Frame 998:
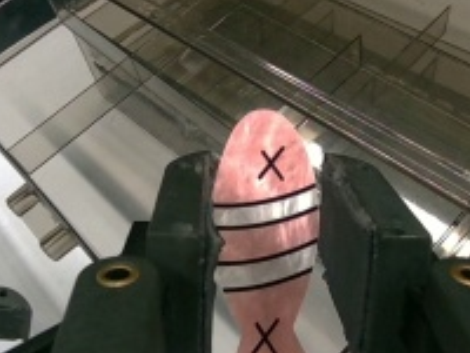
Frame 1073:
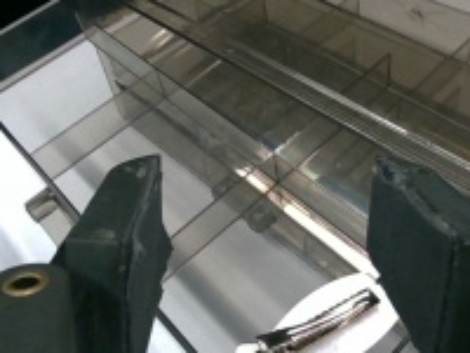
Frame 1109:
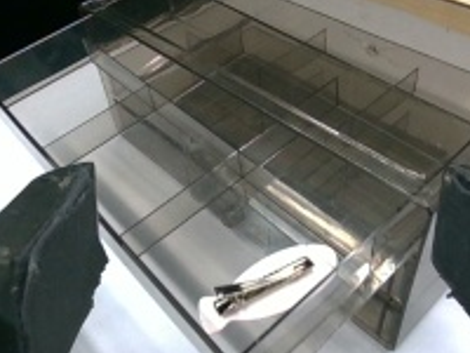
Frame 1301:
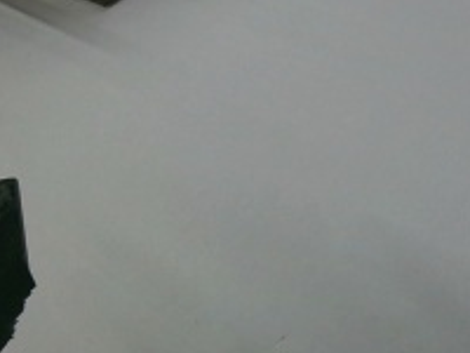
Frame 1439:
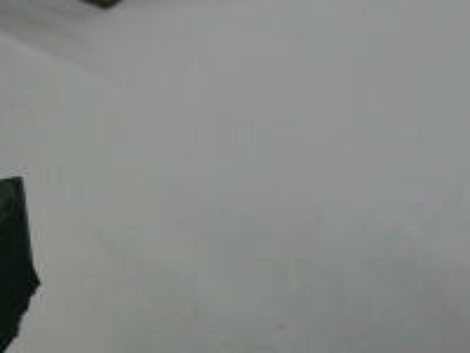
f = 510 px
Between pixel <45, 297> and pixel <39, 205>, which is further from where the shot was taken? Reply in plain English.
Looks like pixel <39, 205>.
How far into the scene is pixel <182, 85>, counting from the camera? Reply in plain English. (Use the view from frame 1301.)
It's roughly 0.234 m from the lens.
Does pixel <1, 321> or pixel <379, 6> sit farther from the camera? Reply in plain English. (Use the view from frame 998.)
It would be pixel <379, 6>.
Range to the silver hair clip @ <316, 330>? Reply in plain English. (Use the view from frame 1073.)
It's roughly 0.147 m from the lens.
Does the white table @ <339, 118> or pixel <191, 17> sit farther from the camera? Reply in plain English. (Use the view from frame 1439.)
Pixel <191, 17> is the farther one.
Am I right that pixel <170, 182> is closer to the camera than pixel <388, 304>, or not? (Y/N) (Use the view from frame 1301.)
N
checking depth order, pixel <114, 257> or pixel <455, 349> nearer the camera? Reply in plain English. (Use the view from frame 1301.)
The closer one is pixel <455, 349>.
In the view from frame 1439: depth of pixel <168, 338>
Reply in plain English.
About 0.160 m from the camera.
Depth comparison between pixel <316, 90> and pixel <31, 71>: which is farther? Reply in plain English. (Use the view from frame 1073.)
Pixel <31, 71> sits farther back.
